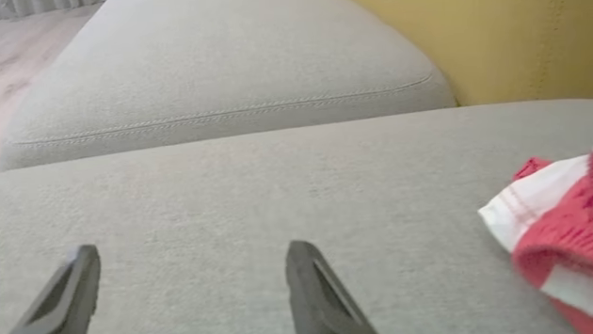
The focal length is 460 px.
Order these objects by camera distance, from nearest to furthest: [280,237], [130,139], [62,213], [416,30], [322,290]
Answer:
[322,290], [280,237], [62,213], [130,139], [416,30]

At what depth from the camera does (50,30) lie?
8.664 feet

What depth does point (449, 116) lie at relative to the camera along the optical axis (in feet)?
1.293

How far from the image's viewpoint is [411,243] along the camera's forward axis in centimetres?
23.6

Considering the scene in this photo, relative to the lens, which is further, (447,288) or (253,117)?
(253,117)

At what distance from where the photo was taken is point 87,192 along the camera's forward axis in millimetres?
292

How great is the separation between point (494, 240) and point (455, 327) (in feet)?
0.207

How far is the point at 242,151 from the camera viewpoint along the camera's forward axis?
0.347m

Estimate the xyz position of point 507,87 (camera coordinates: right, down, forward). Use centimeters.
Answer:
(21.4, -8.0, 55.3)

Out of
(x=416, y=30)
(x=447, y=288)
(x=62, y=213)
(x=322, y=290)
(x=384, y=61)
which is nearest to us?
(x=322, y=290)

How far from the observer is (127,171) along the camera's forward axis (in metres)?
0.319

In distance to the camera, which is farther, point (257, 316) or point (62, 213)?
point (62, 213)

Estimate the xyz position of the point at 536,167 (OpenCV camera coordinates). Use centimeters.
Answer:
(11.7, 0.2, 26.4)

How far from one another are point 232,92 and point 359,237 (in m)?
0.335

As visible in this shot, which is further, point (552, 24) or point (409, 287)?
point (552, 24)

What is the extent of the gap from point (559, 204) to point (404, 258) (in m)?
0.062

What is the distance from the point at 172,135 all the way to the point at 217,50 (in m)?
0.154

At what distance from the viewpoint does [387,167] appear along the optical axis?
0.305 m

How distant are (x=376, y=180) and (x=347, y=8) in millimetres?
558

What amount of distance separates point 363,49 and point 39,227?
1.498 feet

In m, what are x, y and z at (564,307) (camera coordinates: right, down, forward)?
(0.101, 0.055, 0.198)

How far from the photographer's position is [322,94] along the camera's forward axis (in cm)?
53.7

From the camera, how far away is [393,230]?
0.246 metres
